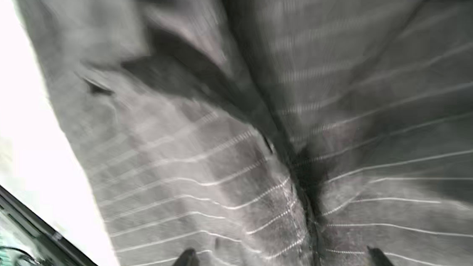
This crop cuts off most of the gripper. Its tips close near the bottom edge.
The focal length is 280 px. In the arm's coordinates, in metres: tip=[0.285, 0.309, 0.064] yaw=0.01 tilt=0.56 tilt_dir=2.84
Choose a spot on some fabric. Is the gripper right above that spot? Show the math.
Fabric: at (351, 52)
Where the gripper would land: (324, 193)
Gap right in the image ≈ 0.009 m
Gap up in the image ≈ 0.061 m
Image right, in the arm's axes = (cos(yaw), sin(yaw)) = (cos(0.01), sin(0.01)) = (1.000, 0.010)
Image up, in the arm's axes = (-sin(yaw), cos(yaw)) = (-0.010, 1.000)
Move = gap right · image right + gap up · image up = 0.009 · (1.000, 0.010) + 0.061 · (-0.010, 1.000) = (0.008, 0.061) m
Target = tip + move = (0.285, 0.309) + (0.008, 0.061) = (0.293, 0.370) m
Distance to move = √(0.008² + 0.061²) = 0.062 m
Lined up (within 0.02 m)? 0.062 ≥ 0.02, so no
